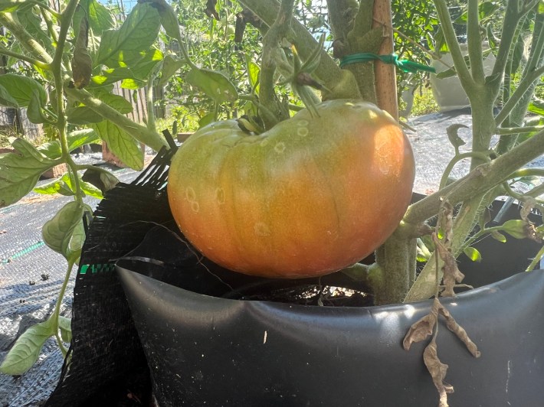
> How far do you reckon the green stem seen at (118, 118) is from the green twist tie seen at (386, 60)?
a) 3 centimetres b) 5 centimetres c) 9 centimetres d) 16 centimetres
d)
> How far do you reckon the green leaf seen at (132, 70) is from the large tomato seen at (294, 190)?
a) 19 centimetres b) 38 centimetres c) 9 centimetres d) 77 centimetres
a)
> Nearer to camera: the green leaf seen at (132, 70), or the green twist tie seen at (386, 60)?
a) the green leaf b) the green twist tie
b)
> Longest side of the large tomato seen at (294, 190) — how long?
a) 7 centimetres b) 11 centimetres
b)
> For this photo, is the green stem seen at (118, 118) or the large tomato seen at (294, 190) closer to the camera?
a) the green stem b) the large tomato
b)
